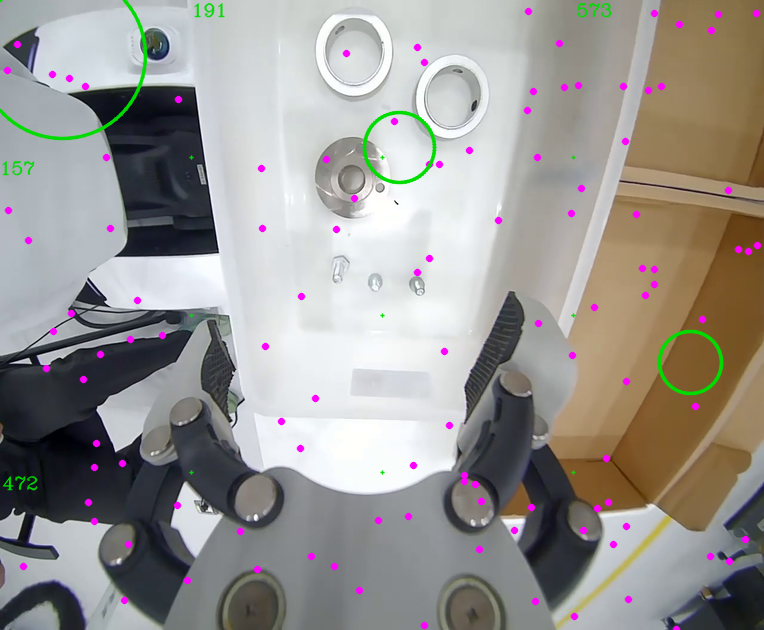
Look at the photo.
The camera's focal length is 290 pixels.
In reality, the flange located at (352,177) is 5.5 cm wide.
